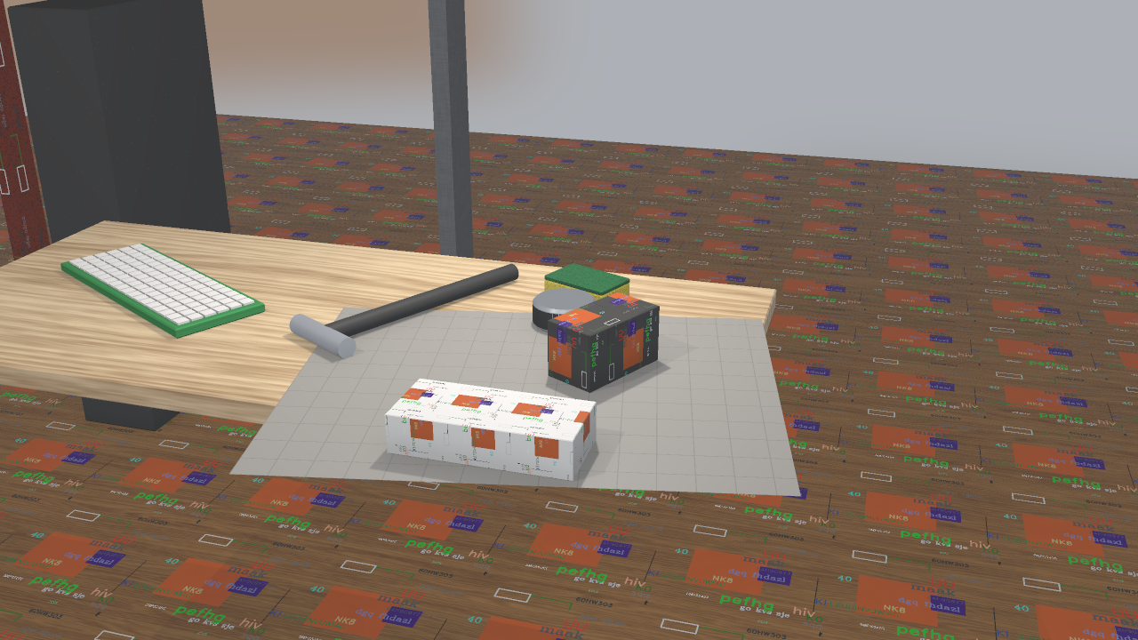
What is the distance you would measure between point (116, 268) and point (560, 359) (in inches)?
29.22

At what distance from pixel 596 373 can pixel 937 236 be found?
3.542 metres

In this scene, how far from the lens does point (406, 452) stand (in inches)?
45.49

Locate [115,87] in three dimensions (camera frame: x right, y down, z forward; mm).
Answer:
(-1094, -560, 2680)

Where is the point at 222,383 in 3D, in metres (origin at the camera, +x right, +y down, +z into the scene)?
(-0.410, 0.075, 1.317)

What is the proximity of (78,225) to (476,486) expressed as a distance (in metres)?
1.199

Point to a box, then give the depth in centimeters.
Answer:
(603, 341), 128.4 centimeters

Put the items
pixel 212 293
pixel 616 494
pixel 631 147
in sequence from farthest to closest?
pixel 631 147, pixel 616 494, pixel 212 293

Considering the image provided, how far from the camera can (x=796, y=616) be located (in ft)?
7.432

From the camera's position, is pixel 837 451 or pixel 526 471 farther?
pixel 837 451

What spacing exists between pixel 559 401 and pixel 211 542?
5.283 feet

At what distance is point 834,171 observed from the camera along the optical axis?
17.773ft

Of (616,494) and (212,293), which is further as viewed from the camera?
(616,494)

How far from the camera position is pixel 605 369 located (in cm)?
130.0

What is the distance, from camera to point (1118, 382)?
3.261 meters

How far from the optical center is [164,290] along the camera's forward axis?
61.03 inches

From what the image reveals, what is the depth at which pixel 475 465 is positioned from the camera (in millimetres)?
1137

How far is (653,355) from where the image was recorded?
1.366 m
